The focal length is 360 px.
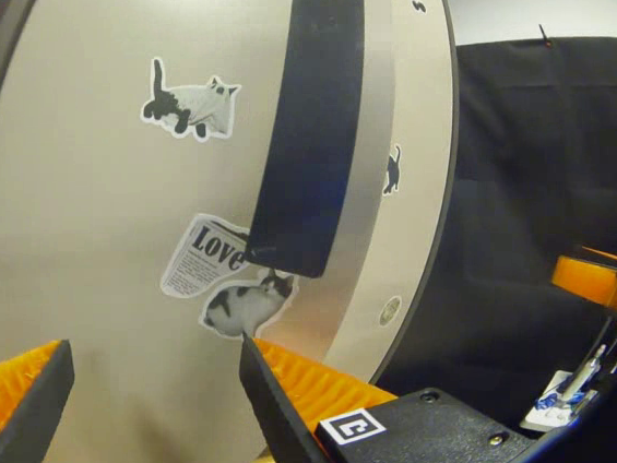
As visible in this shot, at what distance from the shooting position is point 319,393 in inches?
4.53

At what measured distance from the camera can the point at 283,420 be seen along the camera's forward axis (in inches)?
3.88

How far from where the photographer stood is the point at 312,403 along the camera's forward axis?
0.355 ft

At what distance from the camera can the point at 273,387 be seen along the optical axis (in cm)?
11.8

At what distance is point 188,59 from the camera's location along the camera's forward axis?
15.8 centimetres

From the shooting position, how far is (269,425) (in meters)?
0.11

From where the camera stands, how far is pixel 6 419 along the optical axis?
0.06m

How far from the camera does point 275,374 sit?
12.8 centimetres

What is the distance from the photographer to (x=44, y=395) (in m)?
0.09
